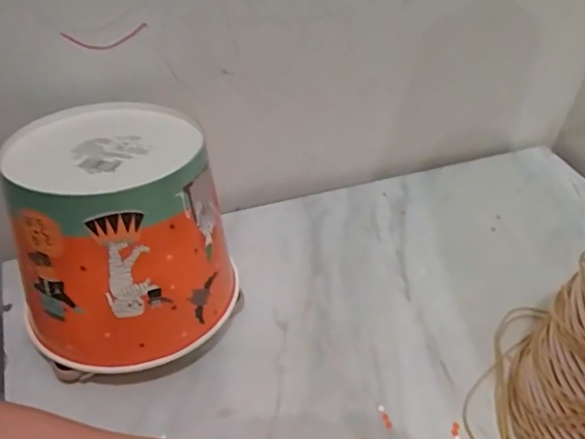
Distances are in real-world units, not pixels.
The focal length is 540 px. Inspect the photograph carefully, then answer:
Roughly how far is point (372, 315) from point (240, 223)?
6.03 inches

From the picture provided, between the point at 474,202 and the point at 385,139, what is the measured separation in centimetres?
11.4

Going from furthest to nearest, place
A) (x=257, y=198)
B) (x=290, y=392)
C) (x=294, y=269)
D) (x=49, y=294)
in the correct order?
(x=257, y=198), (x=294, y=269), (x=290, y=392), (x=49, y=294)

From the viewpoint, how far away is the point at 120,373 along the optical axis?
1.251 feet

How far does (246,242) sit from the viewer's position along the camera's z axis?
1.593 feet

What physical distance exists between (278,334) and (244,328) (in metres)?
0.03

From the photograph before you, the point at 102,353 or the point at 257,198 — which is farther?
the point at 257,198

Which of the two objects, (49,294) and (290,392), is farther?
(290,392)

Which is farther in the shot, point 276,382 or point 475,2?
point 475,2

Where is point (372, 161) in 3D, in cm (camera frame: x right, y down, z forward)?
(8.7, -6.3, 58.5)

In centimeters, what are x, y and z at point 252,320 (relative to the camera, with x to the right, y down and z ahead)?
(-3.2, 8.1, 43.4)

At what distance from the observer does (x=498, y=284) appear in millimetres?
485

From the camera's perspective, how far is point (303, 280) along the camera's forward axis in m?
0.47

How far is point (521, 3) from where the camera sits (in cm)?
52.6

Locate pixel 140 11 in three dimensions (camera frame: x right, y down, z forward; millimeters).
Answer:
(-110, -151, 392)

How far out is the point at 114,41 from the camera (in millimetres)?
404

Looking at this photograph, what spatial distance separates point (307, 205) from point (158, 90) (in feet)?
0.61

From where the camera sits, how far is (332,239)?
0.51 meters

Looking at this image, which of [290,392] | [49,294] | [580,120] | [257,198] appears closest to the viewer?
[49,294]

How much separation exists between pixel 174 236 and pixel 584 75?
493 mm

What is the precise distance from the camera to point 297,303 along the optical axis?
45.3cm

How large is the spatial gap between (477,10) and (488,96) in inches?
4.07

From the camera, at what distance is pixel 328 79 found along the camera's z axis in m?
0.48
